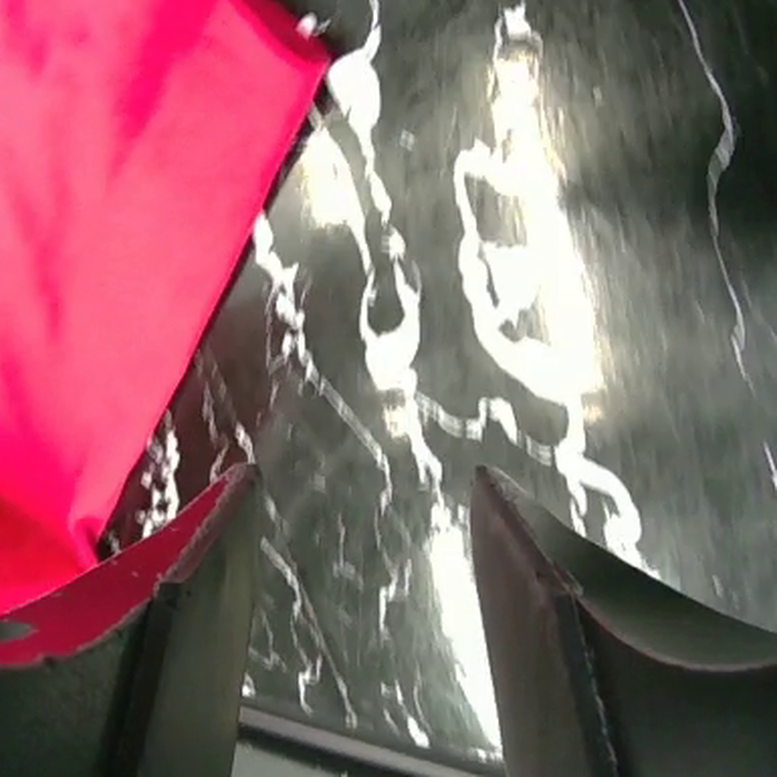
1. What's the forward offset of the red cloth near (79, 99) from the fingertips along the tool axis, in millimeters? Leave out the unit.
132
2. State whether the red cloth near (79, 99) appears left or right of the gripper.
left
